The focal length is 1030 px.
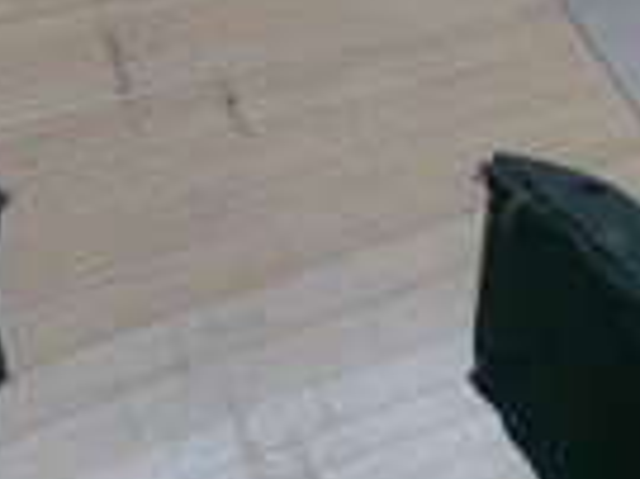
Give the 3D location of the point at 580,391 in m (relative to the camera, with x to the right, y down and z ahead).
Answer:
(0.021, 0.012, 0.091)

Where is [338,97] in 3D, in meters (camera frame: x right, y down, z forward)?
(0.003, -0.031, 0.224)

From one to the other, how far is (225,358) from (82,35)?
0.266 feet

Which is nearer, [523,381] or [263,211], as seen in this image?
[523,381]

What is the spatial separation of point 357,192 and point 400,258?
0.016 m

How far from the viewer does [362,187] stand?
0.705ft

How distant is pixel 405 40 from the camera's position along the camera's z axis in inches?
9.16

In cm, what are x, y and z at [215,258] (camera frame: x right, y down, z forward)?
(-2.1, 0.4, 20.4)

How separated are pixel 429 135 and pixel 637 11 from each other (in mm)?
48

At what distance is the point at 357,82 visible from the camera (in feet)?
0.742

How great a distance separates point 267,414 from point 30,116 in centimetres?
8.1

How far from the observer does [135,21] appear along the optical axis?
226 millimetres

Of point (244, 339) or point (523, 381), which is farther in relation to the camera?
point (244, 339)

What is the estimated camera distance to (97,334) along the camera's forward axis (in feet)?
0.636

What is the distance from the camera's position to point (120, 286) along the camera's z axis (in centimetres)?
19.9

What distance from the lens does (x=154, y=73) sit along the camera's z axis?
221 mm

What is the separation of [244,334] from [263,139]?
4.3 centimetres

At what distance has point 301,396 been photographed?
19.4 centimetres

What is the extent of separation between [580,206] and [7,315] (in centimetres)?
13.0

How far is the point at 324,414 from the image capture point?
0.634ft
